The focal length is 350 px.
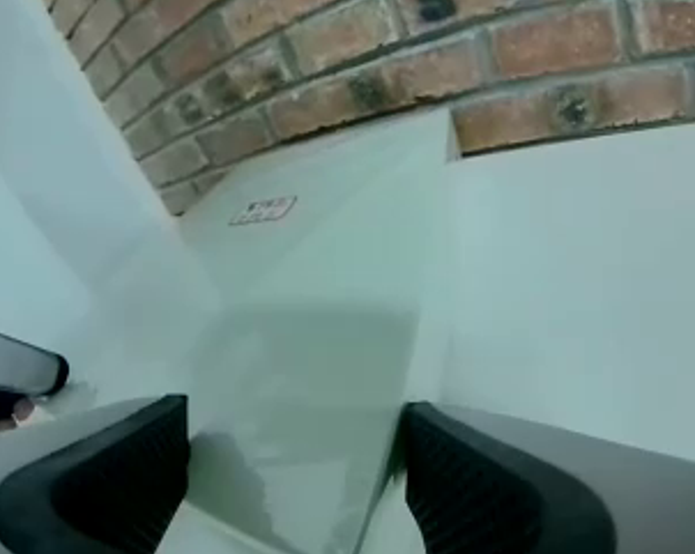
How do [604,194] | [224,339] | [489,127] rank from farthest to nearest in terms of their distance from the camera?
[489,127], [604,194], [224,339]

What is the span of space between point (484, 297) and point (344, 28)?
0.845ft

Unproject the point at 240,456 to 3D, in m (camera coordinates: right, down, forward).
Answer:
(-0.032, 0.058, 0.103)

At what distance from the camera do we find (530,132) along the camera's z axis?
282 mm

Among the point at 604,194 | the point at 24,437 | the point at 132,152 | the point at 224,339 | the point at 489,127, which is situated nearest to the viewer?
the point at 24,437

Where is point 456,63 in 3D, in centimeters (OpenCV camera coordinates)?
(9.9, -18.0, 26.1)

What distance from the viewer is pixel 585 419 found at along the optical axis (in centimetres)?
15.9

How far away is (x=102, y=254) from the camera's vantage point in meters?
0.464

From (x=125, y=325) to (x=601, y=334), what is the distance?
0.253 m

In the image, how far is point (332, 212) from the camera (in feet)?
0.511

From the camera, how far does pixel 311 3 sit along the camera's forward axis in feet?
0.842

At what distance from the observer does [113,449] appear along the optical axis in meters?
0.071

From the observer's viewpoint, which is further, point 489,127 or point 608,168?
point 489,127

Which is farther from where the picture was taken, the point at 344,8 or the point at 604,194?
the point at 344,8

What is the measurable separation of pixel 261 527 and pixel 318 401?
0.133ft

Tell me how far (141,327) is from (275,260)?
0.072 m

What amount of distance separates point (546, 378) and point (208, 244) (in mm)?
199

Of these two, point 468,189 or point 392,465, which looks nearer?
point 392,465

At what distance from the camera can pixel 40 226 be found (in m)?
0.382

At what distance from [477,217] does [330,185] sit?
151 mm

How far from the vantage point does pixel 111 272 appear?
47.8 cm

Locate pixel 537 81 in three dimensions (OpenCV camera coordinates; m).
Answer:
(0.164, -0.158, 0.250)

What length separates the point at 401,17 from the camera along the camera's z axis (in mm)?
247
